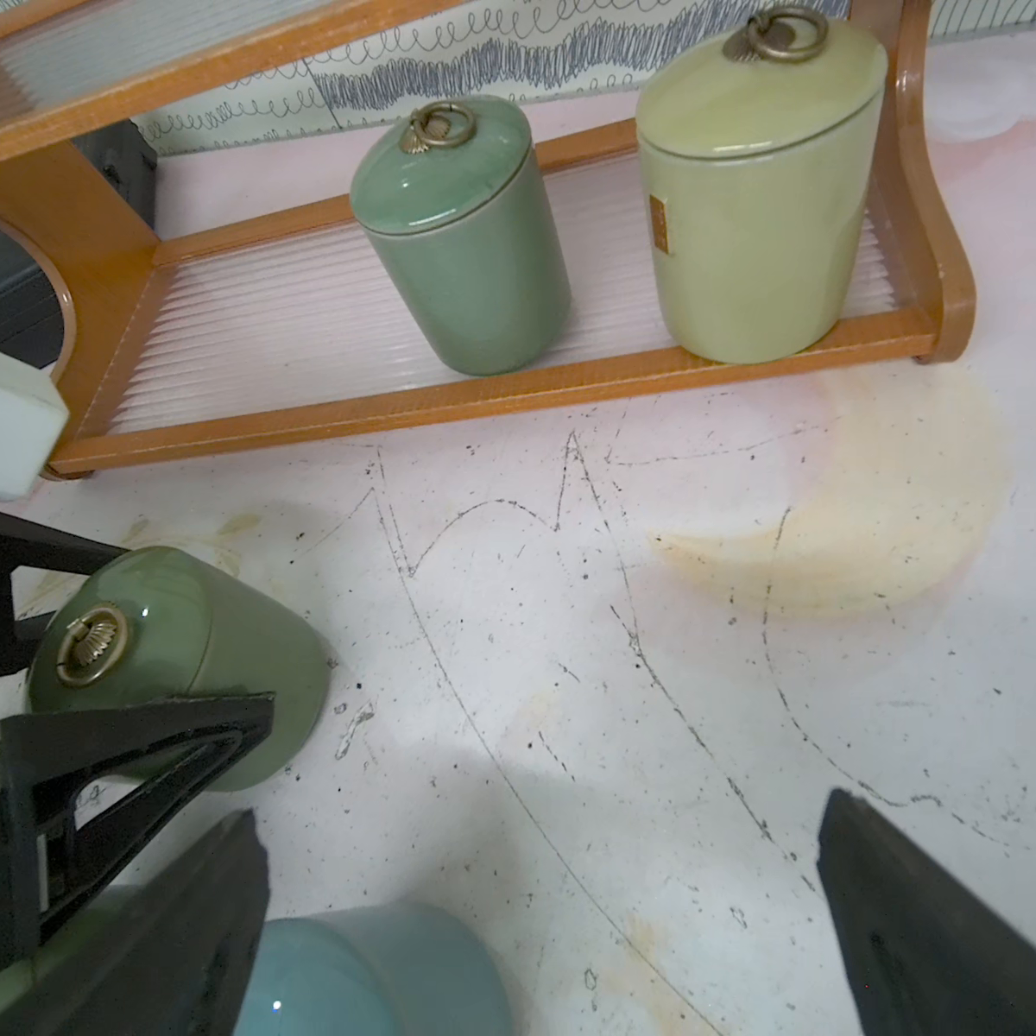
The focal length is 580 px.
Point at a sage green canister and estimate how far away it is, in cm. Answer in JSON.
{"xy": [451, 206], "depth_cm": 21.9}
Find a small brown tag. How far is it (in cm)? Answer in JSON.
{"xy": [659, 206], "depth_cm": 20.9}
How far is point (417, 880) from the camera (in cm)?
21.4
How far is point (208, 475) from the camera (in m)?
0.34
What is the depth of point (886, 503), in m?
0.23
